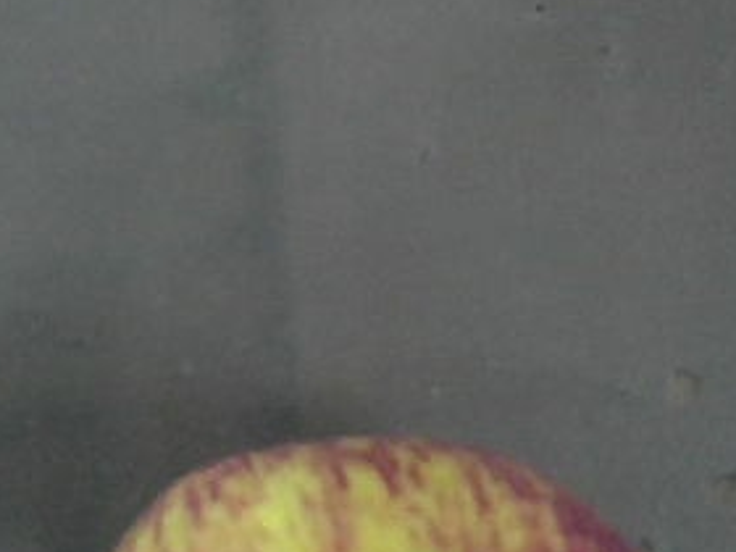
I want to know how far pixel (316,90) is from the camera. Around 15.4 centimetres.
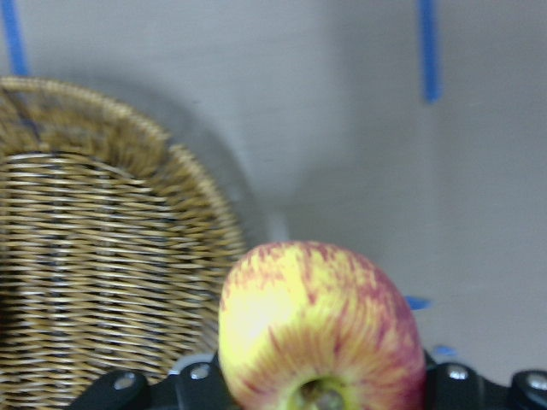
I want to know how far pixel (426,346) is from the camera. Around 25.1 centimetres.
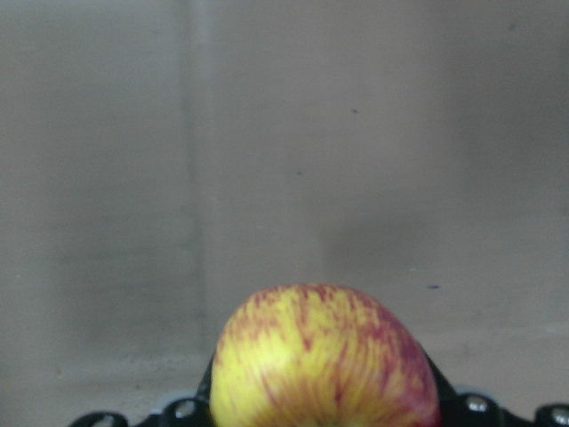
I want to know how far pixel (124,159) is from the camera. Around 24.0 centimetres.
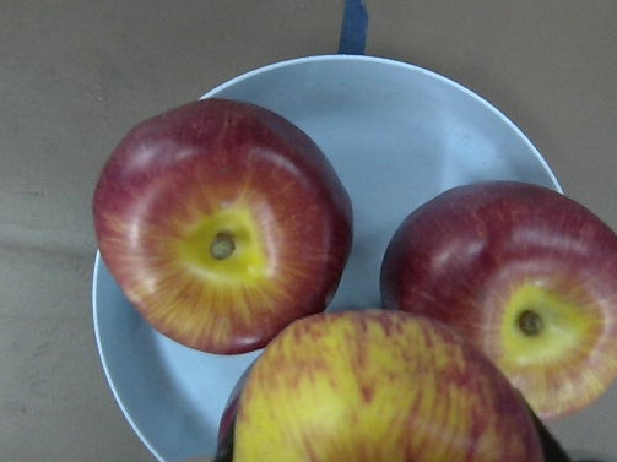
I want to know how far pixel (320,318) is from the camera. Around 12.6 centimetres.
